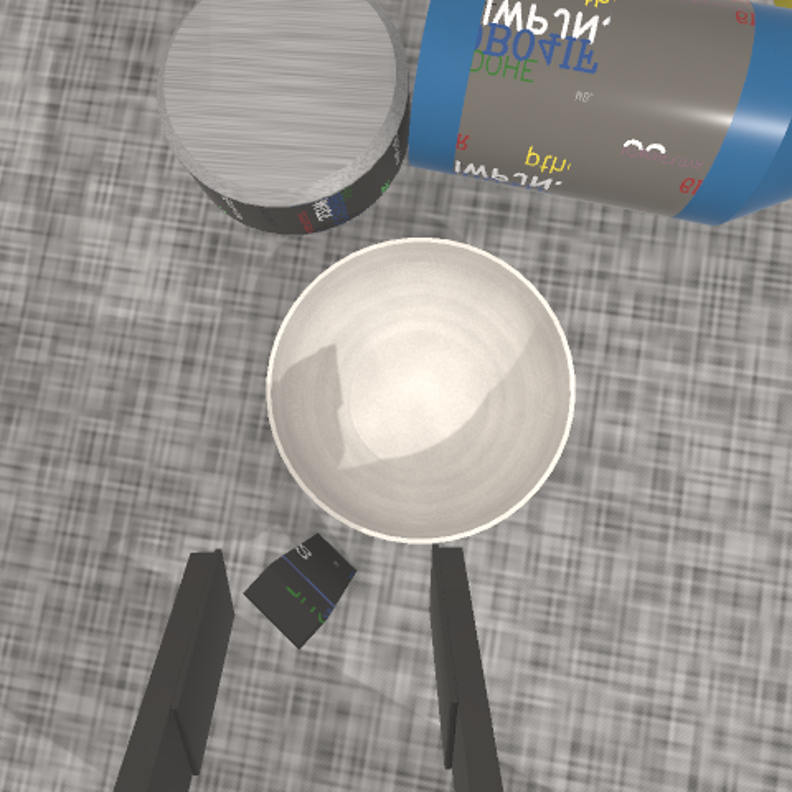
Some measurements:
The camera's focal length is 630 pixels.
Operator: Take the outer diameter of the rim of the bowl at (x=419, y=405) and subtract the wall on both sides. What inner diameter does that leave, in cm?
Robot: 9 cm
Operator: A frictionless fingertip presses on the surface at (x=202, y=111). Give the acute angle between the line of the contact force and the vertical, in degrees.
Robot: 0 degrees
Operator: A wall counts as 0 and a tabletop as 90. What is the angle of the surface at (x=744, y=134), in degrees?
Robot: 52 degrees
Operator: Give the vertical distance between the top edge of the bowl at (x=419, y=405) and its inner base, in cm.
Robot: 4 cm
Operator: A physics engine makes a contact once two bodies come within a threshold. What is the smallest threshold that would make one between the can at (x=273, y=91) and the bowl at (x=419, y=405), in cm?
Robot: 3 cm
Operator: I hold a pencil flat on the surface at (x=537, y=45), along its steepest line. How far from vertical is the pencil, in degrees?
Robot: 75 degrees
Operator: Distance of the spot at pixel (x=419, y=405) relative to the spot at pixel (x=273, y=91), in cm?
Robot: 11 cm
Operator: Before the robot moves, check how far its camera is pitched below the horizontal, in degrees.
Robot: 83 degrees
